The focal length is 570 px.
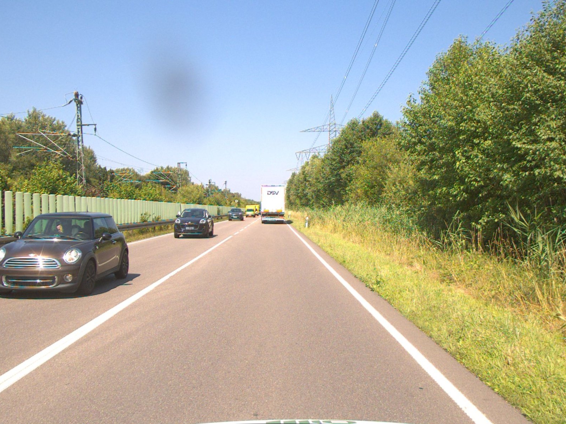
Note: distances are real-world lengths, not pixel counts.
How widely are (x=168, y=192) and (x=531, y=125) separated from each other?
164ft

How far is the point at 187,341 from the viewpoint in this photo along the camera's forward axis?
6.70 metres

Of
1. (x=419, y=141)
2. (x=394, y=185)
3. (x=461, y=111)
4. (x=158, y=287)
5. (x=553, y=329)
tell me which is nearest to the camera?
(x=553, y=329)

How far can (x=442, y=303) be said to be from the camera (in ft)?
29.1

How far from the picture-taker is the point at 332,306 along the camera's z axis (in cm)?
921

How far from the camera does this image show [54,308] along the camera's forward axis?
29.0 feet

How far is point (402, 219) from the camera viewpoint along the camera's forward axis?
27.1 meters

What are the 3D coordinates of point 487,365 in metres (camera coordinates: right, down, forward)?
(1.98, 1.42, 5.54)

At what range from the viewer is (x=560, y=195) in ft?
42.2

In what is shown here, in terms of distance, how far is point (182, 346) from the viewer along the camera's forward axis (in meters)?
6.46

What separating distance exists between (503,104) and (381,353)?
1100 centimetres

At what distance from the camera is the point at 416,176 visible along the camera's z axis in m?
24.9

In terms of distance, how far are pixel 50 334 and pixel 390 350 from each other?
13.4ft

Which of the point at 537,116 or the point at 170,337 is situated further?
the point at 537,116

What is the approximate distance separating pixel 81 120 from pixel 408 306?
47332mm

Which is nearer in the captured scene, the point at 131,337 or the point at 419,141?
the point at 131,337

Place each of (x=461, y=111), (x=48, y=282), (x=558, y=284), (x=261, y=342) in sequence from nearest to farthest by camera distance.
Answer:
(x=261, y=342)
(x=558, y=284)
(x=48, y=282)
(x=461, y=111)

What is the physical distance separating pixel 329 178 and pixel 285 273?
42842 mm

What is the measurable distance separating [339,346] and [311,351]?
324mm

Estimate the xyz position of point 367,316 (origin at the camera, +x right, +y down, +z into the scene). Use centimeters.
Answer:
(123, 145, 833)

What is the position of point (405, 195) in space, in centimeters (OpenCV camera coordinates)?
(606, -77, 2822)

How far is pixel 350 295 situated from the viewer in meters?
10.5

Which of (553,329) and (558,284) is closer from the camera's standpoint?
(553,329)
